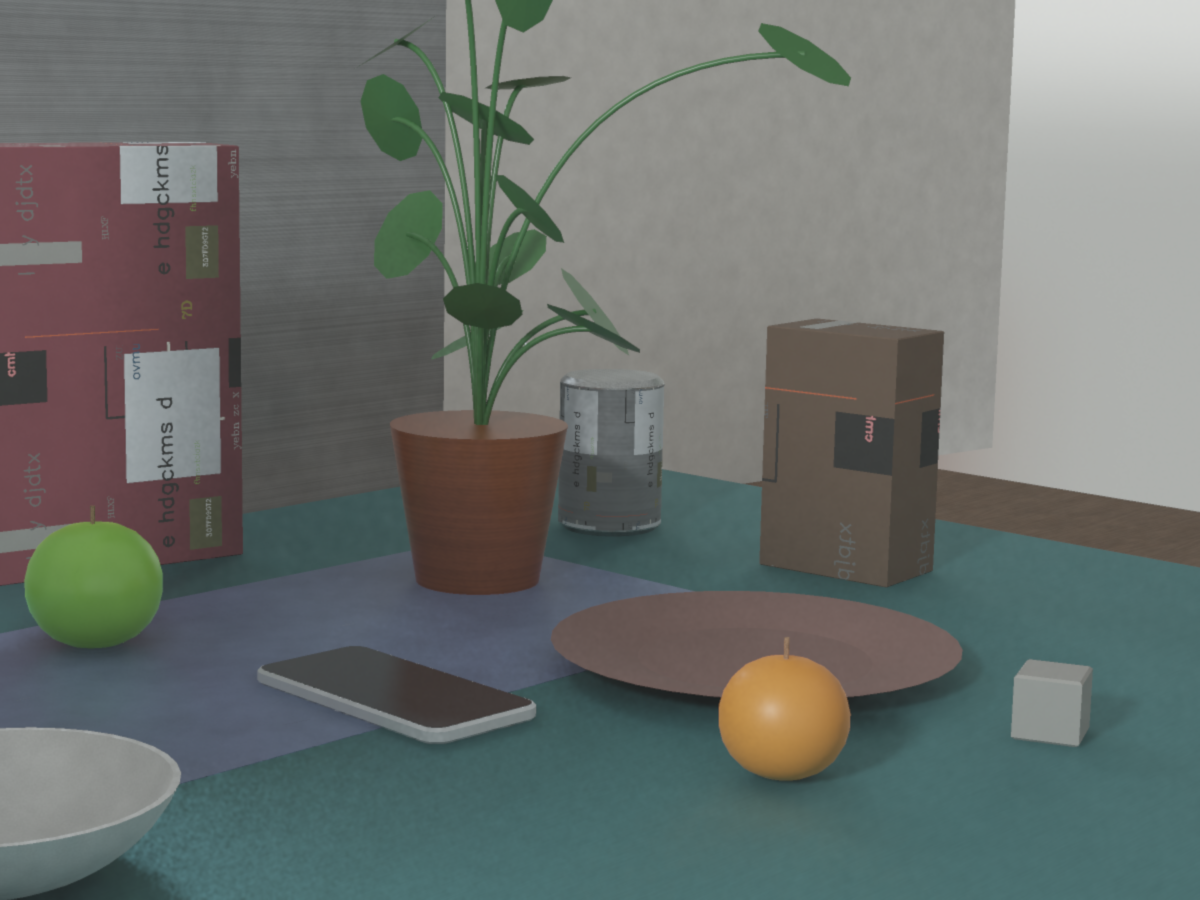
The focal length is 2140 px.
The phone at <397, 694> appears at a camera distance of 3.6 feet.
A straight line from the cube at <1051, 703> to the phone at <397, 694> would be 1.1 feet long.
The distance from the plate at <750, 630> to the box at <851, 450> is 0.6 feet.
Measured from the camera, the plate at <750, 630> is 4.1 feet away.
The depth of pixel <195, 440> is 4.6 feet.
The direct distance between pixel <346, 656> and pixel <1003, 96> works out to 18.4 feet.
